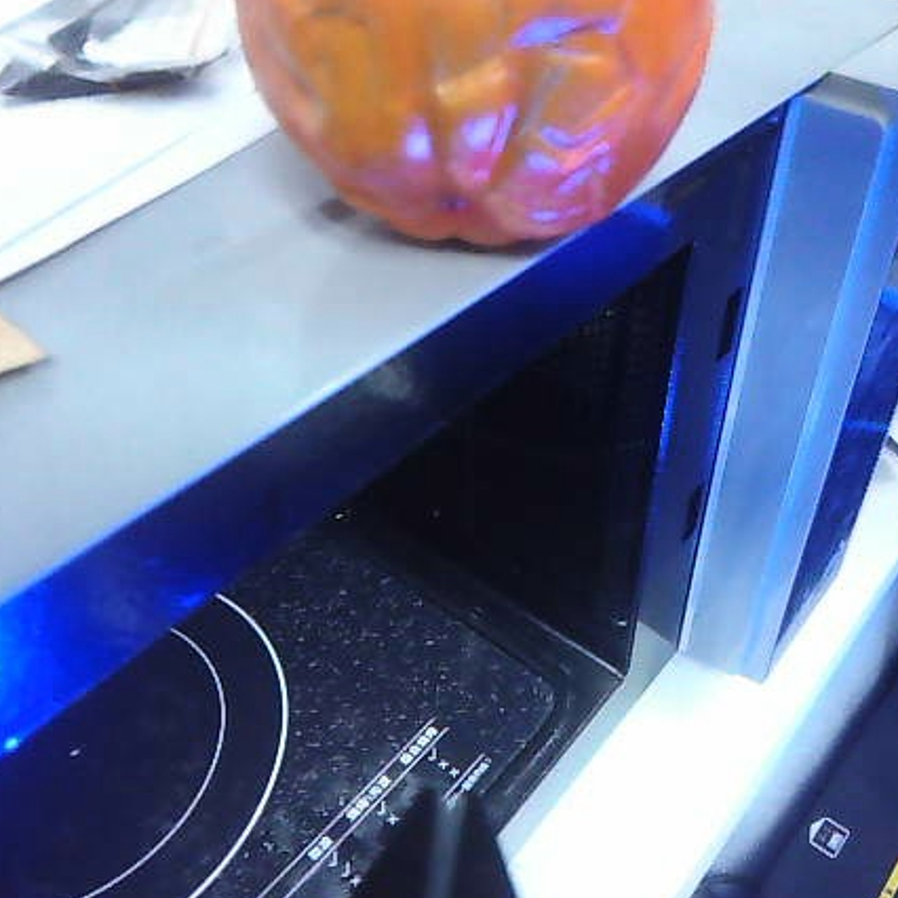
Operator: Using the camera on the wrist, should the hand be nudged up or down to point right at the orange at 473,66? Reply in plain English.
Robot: For pointing at the orange at 473,66, the required shift in the wrist image is up.
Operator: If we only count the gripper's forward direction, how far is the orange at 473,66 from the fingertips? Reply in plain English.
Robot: Along the tool axis, the orange at 473,66 sits beyond the tool tip by 2.8 inches.
